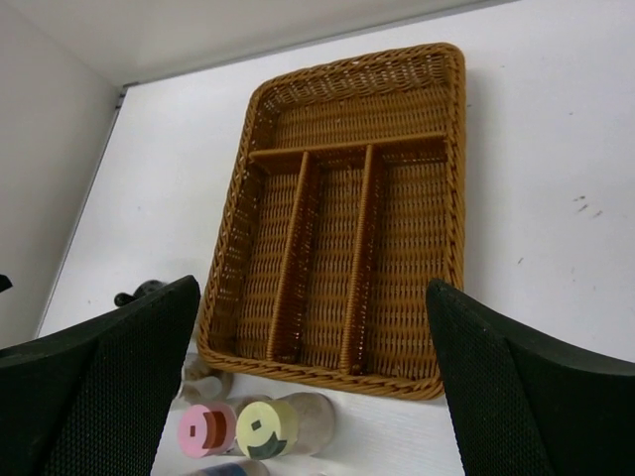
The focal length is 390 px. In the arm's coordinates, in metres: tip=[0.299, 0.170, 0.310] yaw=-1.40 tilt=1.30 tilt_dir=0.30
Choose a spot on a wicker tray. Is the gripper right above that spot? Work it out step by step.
Wicker tray: pixel (344, 215)
Spot straight below the gripper: (444, 356)
Error right in the image ≈ -0.102 m
Error up in the image ≈ 0.174 m
Image right, in the arm's axes = (cos(yaw), sin(yaw)) = (cos(-1.40), sin(-1.40)) = (0.170, -0.985)
Image up, in the arm's axes = (-sin(yaw), cos(yaw)) = (0.985, 0.170)
Move = error right × image right + error up × image up = -0.102 × (0.170, -0.985) + 0.174 × (0.985, 0.170) = (0.154, 0.130) m
Goal = tip + move = (0.299, 0.170) + (0.154, 0.130) = (0.453, 0.300) m
Distance to move = √(0.154² + 0.130²) = 0.202 m
Lined up (within 0.02 m)? 0.202 ≥ 0.02, so no
